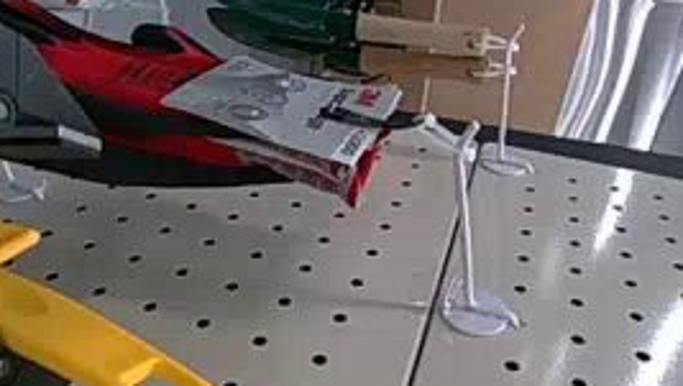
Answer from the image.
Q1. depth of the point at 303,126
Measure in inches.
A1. 9.1 inches

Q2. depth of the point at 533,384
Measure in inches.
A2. 9.3 inches

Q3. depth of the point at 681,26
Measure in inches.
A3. 95.2 inches

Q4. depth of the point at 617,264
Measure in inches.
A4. 12.4 inches

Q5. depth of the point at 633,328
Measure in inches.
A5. 10.7 inches

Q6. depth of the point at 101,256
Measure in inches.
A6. 11.5 inches

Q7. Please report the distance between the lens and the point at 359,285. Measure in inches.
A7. 11.5 inches

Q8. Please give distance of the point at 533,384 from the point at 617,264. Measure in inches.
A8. 4.6 inches

